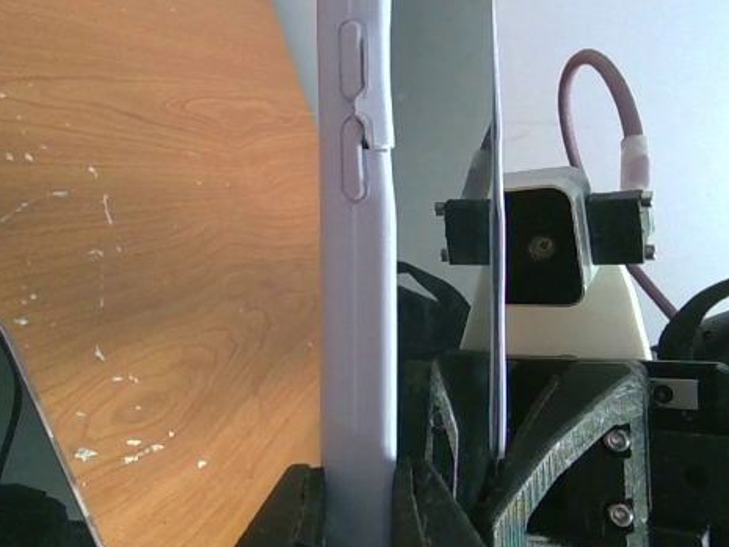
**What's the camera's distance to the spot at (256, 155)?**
around 57.8 cm

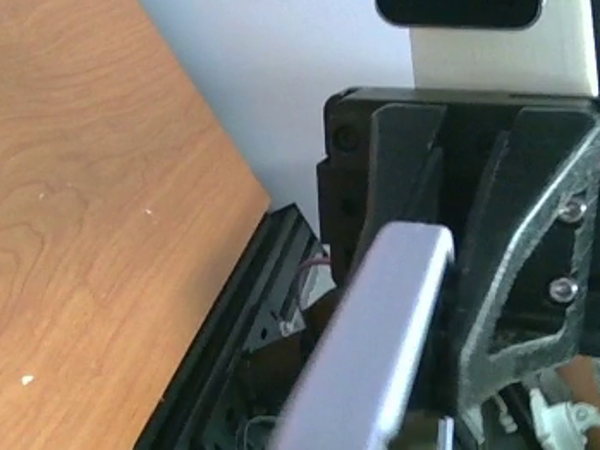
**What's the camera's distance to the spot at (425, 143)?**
around 15.3 cm

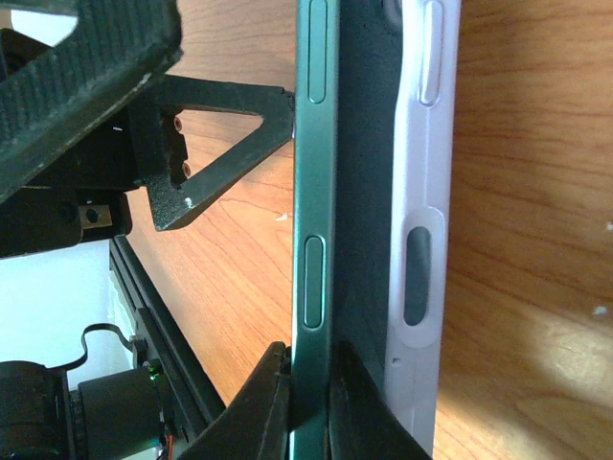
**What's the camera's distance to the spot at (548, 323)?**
around 8.1 cm

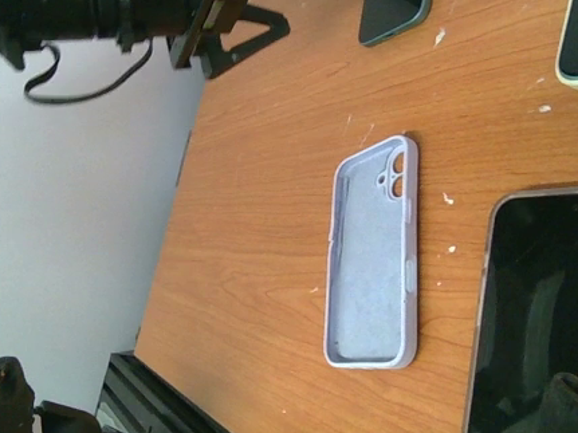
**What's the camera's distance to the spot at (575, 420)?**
around 8.4 cm

